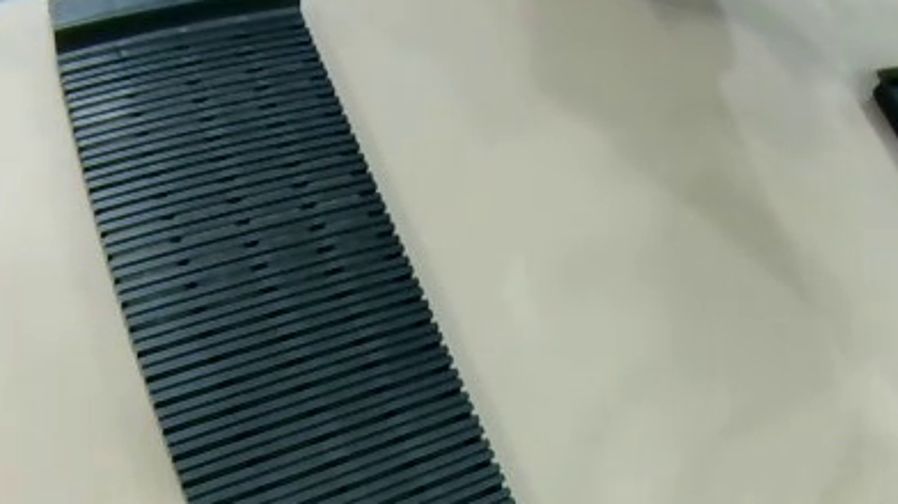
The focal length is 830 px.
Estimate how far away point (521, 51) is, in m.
0.639
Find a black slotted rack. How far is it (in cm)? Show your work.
Location: (289, 289)
Edges: (144, 384), (410, 266)
Size in the image = √((410 − 144)² + (384 − 266)²) = 291 px
True size ≈ 17.7 cm
Depth = focal length × true size ÷ size in the image = 830 × 17.7 ÷ 291 = 50.5 cm
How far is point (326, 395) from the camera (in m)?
0.471
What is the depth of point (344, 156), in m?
0.526
